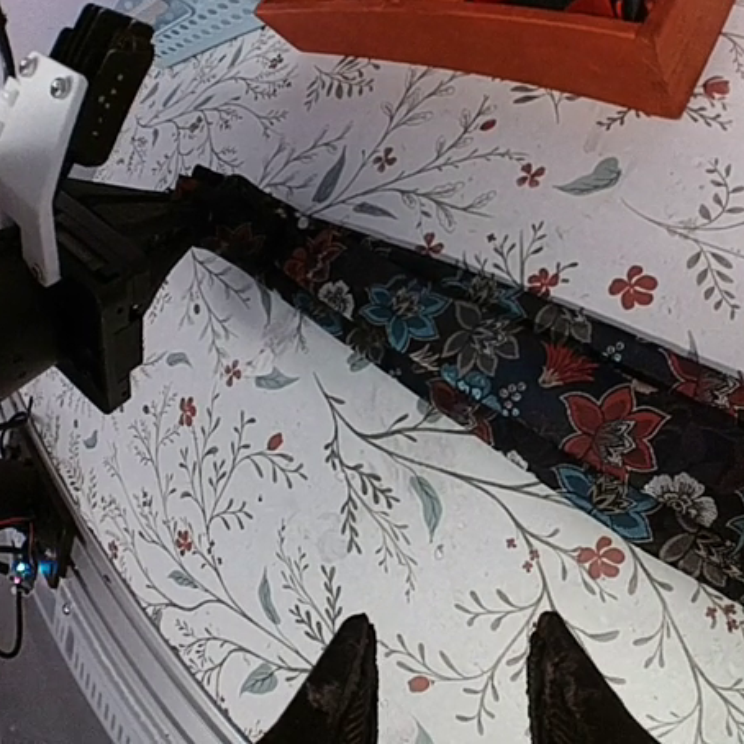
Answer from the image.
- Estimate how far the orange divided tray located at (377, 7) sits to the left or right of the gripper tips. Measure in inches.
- Left by 1.2 in
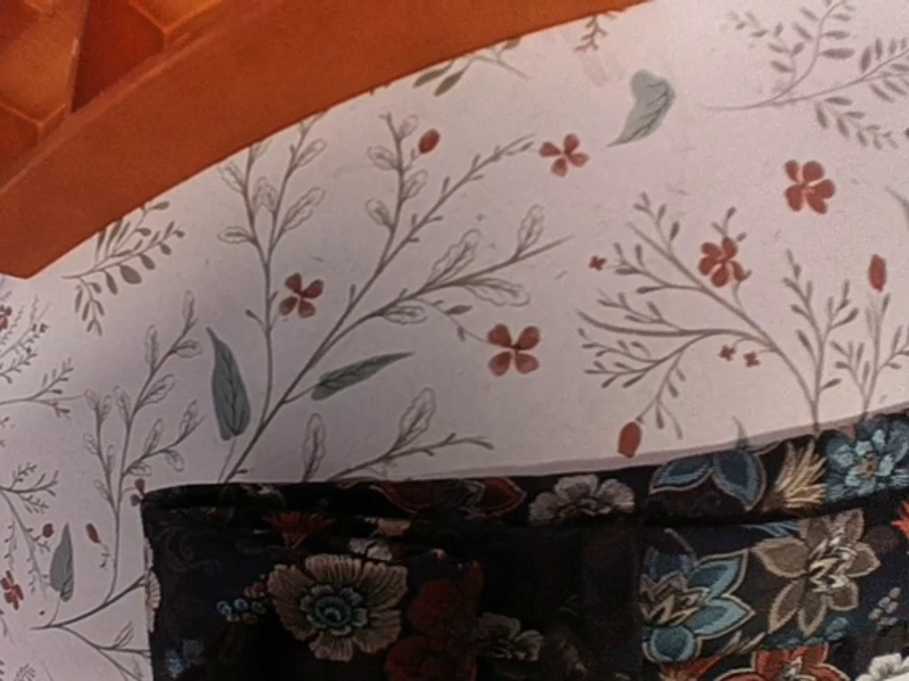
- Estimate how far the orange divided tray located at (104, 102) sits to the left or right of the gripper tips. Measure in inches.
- Left by 3.3 in
